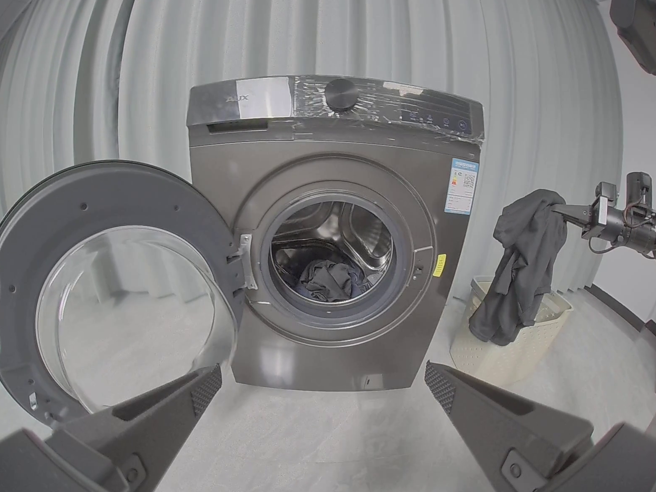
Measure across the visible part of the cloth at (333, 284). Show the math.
Real size ≈ 11.9 cm
Opposite edges: (330, 302), (338, 262)
Size in pixels = √((338 - 330)² + (302 - 262)²) = 41 px
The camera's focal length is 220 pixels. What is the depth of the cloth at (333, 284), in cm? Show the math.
Depth = focal length × real size / size in pixels = 220 × 11.9 / 41 = 63.9 cm
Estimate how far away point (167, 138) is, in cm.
77.3
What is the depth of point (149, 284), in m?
0.99
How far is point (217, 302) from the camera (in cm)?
31.9
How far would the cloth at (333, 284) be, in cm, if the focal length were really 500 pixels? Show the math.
Depth = focal length × real size / size in pixels = 500 × 11.9 / 41 = 145.1 cm
